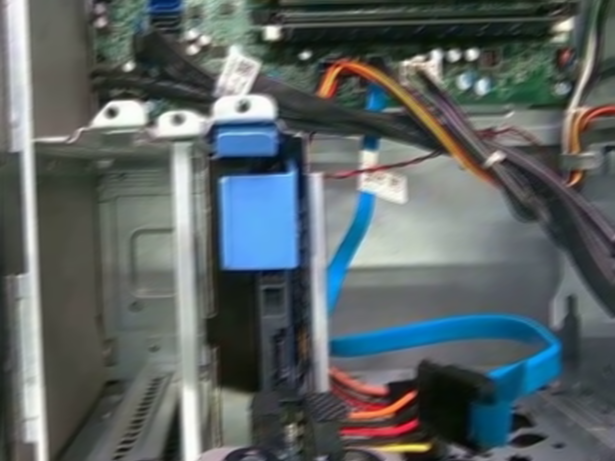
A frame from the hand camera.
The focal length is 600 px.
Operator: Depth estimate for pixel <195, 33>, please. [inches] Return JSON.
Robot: {"result_in": 11}
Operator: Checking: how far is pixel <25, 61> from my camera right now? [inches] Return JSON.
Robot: {"result_in": 6}
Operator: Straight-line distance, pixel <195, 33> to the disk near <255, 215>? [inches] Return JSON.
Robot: {"result_in": 6}
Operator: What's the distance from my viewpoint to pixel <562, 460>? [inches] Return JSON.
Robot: {"result_in": 10}
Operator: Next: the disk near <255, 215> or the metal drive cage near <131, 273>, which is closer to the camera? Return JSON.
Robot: {"result": "disk"}
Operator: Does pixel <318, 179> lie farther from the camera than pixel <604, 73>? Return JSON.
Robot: {"result": false}
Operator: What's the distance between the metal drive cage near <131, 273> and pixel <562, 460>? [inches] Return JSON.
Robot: {"result_in": 9}
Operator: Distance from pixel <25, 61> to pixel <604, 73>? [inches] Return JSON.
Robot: {"result_in": 12}
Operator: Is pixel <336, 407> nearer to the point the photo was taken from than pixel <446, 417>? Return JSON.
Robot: {"result": true}
